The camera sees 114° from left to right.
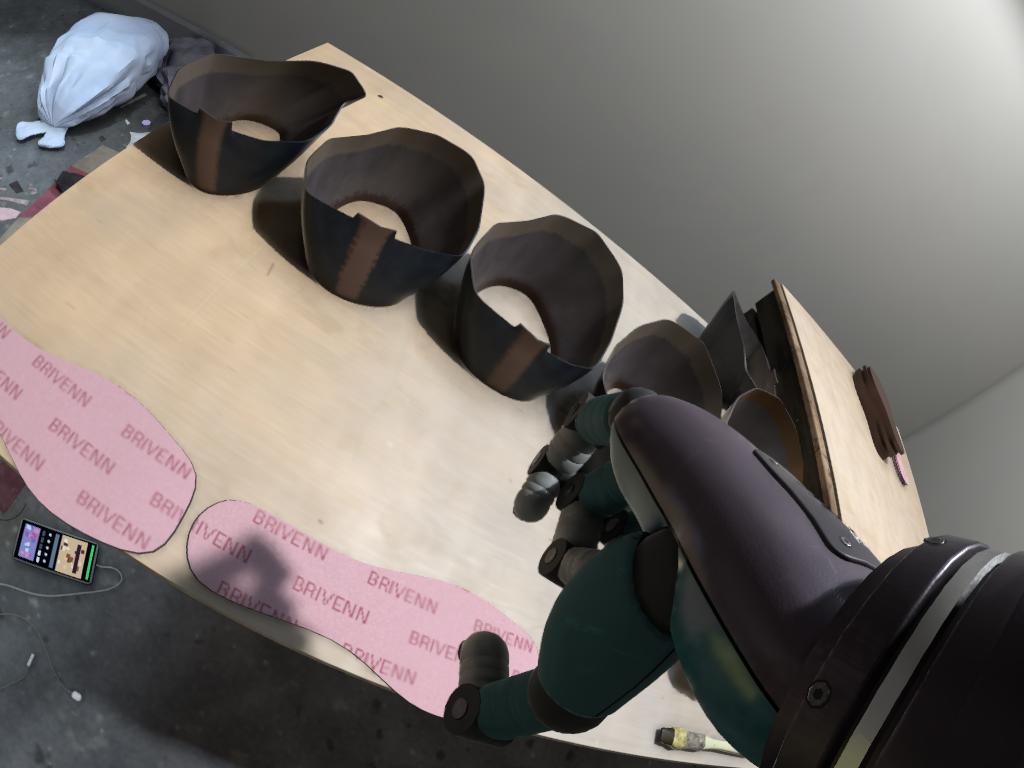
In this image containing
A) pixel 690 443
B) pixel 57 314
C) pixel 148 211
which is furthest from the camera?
pixel 148 211

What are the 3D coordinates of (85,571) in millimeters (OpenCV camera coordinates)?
(-629, 276, 543)

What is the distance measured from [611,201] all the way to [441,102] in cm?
54.0

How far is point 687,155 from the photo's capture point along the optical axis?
1204 millimetres

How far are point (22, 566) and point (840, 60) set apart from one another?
1898 millimetres

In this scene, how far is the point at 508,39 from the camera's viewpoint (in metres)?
1.083

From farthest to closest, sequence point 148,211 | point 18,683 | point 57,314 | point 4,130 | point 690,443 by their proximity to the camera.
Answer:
point 4,130 → point 18,683 → point 148,211 → point 57,314 → point 690,443

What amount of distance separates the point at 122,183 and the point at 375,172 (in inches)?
8.97

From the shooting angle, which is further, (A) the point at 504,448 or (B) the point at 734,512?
(A) the point at 504,448

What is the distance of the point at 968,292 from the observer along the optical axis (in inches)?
47.10

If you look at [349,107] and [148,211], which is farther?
[349,107]

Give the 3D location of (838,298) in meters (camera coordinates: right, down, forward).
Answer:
(1.014, -0.266, 1.371)

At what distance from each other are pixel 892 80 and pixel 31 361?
1.594 metres

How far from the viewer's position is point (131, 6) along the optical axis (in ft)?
3.422

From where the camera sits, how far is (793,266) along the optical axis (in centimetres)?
134.4

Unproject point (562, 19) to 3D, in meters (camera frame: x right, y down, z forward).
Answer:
(0.121, -0.874, 1.022)

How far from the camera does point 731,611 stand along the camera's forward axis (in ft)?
0.232

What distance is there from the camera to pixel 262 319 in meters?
0.335

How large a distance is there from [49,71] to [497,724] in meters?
1.514

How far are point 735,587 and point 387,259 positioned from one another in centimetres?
35.4

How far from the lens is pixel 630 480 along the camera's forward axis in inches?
4.50

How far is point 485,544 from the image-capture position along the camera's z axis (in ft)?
1.158

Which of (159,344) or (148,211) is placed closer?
(159,344)
